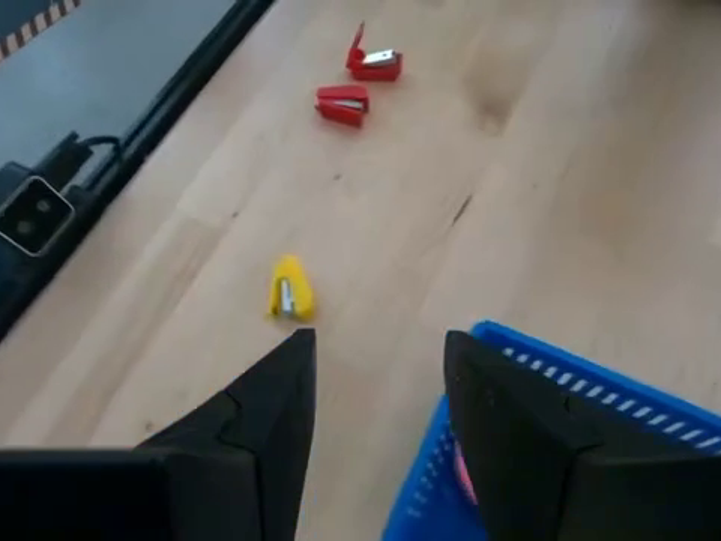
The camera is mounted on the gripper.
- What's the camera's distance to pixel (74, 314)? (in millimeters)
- Estimated at 309 mm.
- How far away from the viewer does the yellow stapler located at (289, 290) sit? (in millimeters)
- Estimated at 292 mm.
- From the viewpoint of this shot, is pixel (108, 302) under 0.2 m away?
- No
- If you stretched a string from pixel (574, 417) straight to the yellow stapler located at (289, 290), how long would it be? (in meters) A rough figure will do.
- ~0.24 m
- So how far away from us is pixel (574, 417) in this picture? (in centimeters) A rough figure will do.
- It's about 7 cm away.
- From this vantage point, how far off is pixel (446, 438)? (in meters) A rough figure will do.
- Its depth is about 0.23 m.
